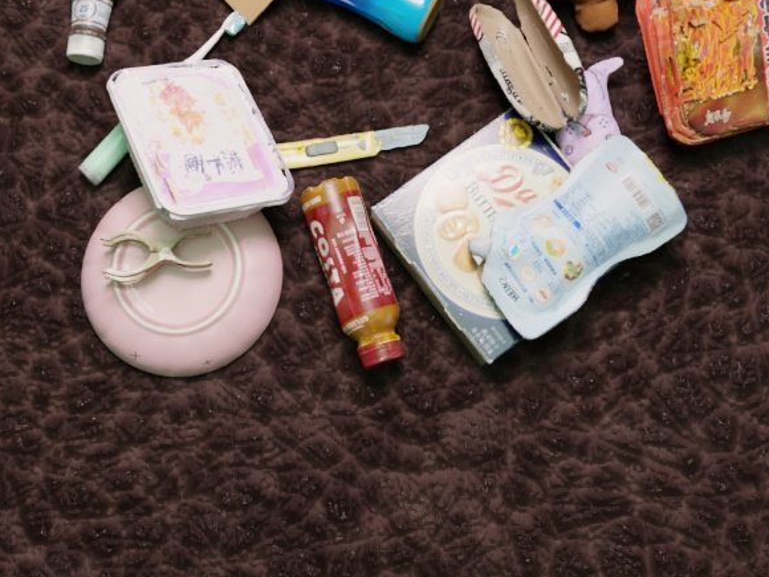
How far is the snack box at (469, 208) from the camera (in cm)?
114.5
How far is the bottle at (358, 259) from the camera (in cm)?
113.0
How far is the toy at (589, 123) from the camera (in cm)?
117.5
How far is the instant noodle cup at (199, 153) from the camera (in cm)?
113.6
